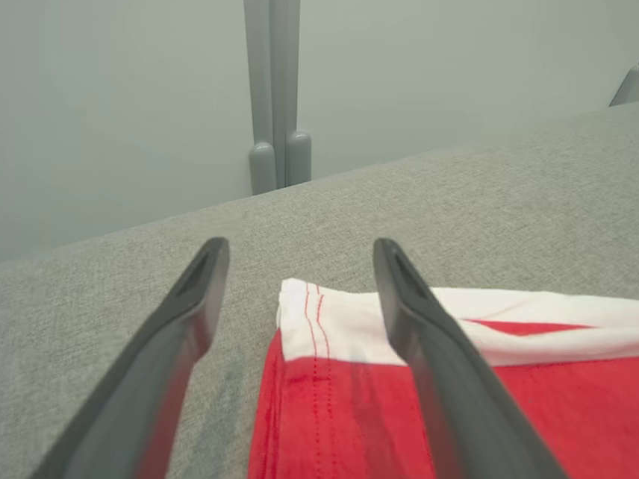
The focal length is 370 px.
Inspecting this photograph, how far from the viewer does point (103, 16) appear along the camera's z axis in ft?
1.086

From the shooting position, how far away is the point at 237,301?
18.2cm

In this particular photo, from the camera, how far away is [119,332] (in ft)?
0.534

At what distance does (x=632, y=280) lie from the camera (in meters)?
0.208

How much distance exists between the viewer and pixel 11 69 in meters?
0.319

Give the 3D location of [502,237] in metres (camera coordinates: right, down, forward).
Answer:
(0.113, -0.001, 0.233)

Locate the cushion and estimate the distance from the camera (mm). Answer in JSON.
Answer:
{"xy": [558, 190], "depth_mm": 281}

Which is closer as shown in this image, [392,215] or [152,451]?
[152,451]

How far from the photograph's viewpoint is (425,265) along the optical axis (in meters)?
0.209

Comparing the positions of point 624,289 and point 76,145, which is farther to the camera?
point 76,145

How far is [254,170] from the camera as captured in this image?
21.15 inches

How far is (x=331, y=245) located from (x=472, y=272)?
0.079 metres

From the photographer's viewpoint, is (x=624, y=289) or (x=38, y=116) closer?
(x=624, y=289)

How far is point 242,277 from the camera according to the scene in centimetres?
19.5

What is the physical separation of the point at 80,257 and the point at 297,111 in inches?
15.16

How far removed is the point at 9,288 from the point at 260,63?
0.374 m

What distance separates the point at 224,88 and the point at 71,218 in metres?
0.260

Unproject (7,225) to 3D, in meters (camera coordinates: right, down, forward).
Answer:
(-0.382, -0.016, 0.405)
